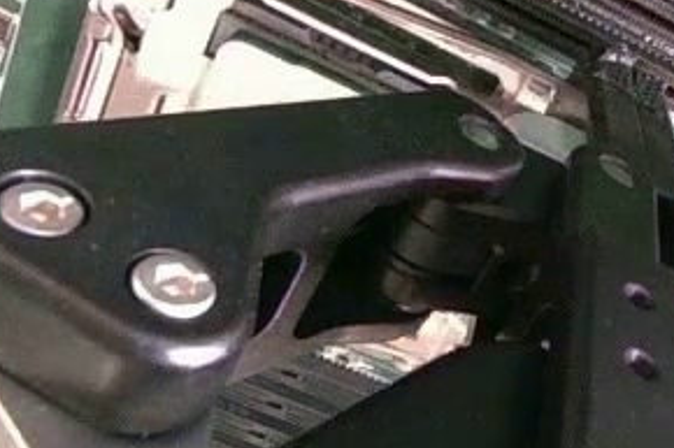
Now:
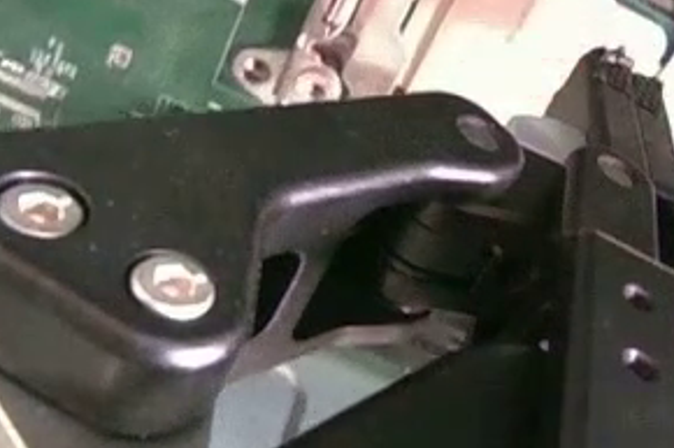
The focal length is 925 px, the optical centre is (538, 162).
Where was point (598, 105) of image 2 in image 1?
on the gripper
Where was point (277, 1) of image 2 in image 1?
[29, 95]
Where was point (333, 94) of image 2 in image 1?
hidden
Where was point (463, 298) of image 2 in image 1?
on the gripper
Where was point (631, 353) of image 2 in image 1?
on the gripper
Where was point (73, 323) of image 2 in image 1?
on the gripper
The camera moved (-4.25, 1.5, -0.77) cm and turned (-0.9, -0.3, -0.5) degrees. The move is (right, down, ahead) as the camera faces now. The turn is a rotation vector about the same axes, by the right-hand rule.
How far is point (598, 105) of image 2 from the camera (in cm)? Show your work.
Same point in image 1: it moves with the camera, so can't triangulate
Depth ≈ 15.2 cm
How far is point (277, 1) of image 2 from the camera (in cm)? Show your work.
Same point in image 1: (29, 95)
Lens distortion: small
Without the rotation = (29, 95) rotated by (0.9, 0.3, 0.5) degrees = (35, 76)
Disparity in x = 35 - 277 = -242 px
Pixels from centre = 35 - 538 = -503 px
Depth = (focal length * move right - pixels from centre * move ahead) / disparity = (925 * (-4.25) - (-503) * (-0.77)) / (-242) = (-3931.25 - 387.31) / (-242) = -4318.56 / (-242) = 17.8 cm
